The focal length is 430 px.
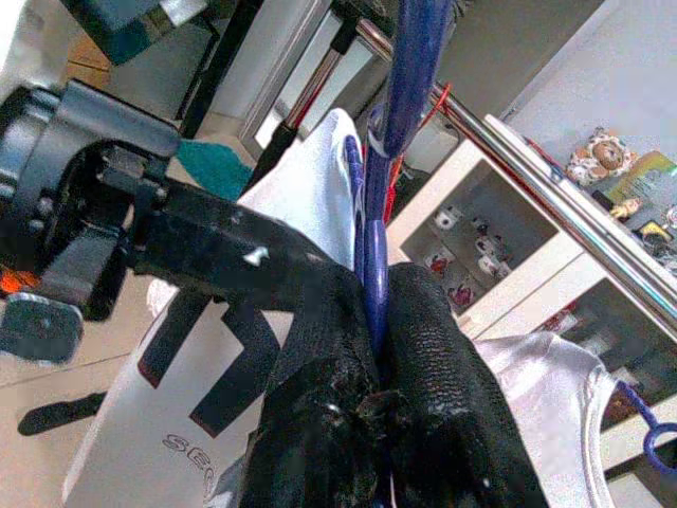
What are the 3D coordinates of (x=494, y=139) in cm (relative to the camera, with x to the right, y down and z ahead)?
(16.0, -11.2, 43.2)

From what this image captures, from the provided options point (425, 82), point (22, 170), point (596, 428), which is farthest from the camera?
point (596, 428)

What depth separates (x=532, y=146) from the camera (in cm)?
102.7

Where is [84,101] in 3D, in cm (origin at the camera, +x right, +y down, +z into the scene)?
(-7.0, -4.1, 11.7)

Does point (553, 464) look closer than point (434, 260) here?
Yes

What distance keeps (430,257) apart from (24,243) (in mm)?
1037

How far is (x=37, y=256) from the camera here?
0.115m

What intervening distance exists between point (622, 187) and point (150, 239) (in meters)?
1.168

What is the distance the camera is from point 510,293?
0.932 metres

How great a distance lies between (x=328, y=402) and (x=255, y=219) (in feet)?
0.282

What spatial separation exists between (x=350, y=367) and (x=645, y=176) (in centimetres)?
119.4

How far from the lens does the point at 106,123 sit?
0.389 feet

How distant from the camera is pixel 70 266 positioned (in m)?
0.116

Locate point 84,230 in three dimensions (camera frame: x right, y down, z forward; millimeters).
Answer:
(-73, -5, 123)

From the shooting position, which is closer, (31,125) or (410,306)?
(410,306)

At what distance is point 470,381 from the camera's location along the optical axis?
0.199ft

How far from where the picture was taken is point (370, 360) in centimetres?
6.6

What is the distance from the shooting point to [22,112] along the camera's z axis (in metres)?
0.113

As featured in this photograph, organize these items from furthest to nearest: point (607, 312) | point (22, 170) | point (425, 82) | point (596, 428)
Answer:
1. point (607, 312)
2. point (596, 428)
3. point (22, 170)
4. point (425, 82)

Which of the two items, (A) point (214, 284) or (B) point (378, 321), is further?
(A) point (214, 284)

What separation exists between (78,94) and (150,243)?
45 mm

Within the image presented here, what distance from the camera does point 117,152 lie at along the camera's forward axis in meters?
0.121
